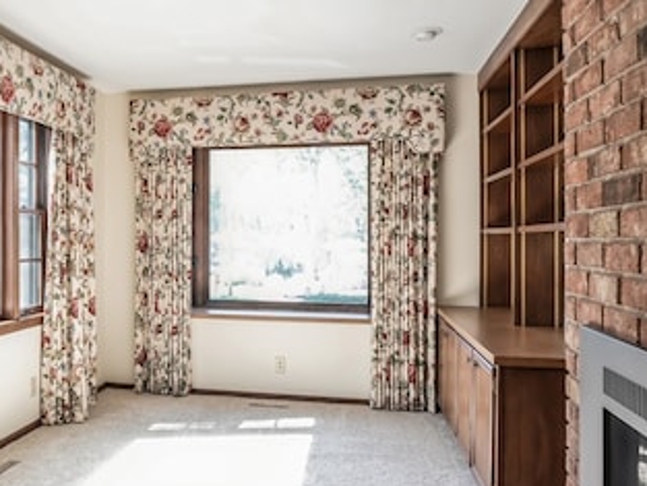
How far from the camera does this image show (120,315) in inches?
203

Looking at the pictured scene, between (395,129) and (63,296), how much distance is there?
102 inches

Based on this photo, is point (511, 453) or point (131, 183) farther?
point (131, 183)

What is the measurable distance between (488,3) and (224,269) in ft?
9.17

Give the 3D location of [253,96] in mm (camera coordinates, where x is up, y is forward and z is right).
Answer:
(1093, 4931, -545)

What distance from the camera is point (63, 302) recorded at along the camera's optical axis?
420 centimetres

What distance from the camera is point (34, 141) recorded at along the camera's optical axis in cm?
420

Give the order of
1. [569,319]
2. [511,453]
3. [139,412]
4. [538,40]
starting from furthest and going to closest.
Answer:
[139,412] → [538,40] → [511,453] → [569,319]

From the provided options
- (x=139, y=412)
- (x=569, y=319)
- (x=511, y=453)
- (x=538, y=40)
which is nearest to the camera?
(x=569, y=319)

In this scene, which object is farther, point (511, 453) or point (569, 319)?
point (511, 453)

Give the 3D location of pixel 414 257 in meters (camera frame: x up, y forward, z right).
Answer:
(-0.10, 4.91, 0.61)

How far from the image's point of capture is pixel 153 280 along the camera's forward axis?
5044 millimetres

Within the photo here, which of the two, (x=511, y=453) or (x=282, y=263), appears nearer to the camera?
(x=511, y=453)

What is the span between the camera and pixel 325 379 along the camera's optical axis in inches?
199

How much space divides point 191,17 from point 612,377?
268cm

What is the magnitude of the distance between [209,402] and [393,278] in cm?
163

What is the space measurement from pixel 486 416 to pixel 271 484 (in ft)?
3.60

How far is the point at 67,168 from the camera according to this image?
4.26 metres

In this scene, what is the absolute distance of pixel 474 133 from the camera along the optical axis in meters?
4.96

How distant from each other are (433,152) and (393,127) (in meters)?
0.32

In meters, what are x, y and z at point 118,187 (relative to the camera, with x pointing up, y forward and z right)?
(0.45, 5.14, -1.65)

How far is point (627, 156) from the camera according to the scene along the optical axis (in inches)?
62.9

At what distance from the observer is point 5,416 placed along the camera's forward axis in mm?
3731
